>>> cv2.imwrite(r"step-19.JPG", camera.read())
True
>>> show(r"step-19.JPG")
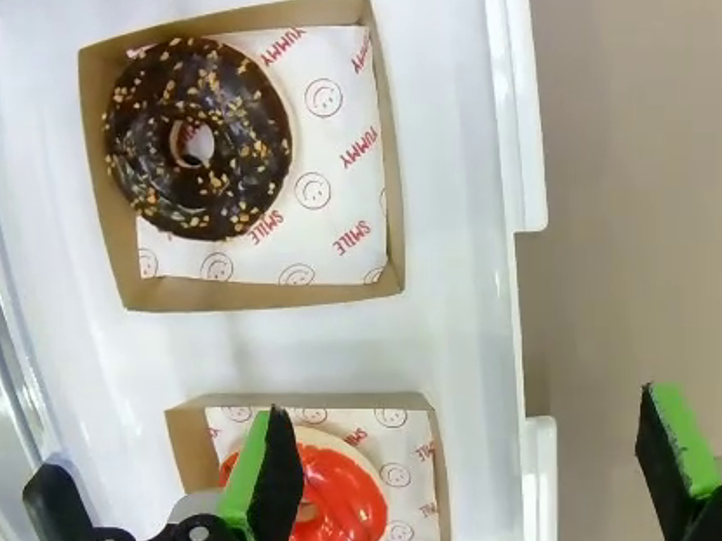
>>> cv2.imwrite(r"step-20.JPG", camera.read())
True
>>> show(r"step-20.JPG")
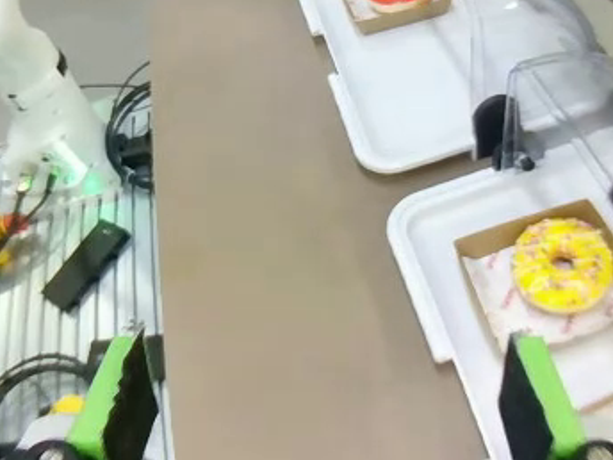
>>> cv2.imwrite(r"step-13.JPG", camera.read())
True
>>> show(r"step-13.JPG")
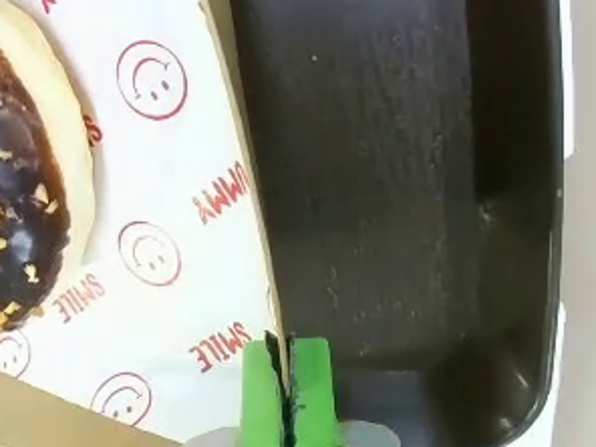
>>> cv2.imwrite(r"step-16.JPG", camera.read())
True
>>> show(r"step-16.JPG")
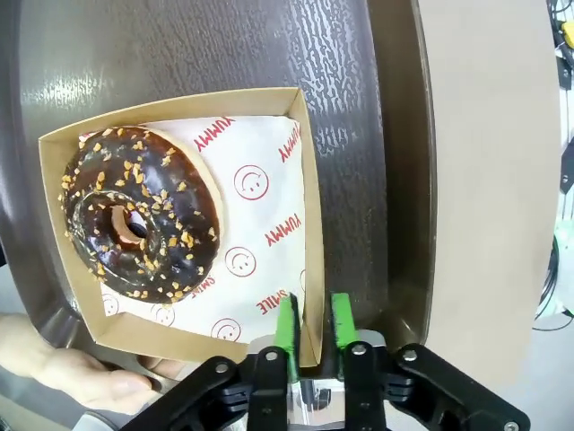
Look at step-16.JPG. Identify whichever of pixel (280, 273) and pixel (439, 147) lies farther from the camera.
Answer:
pixel (439, 147)
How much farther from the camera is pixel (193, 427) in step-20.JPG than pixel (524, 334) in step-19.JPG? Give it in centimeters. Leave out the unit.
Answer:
27
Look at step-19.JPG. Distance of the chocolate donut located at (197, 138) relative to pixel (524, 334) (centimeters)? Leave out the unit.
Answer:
19
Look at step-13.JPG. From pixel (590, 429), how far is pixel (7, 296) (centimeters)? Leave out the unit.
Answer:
48
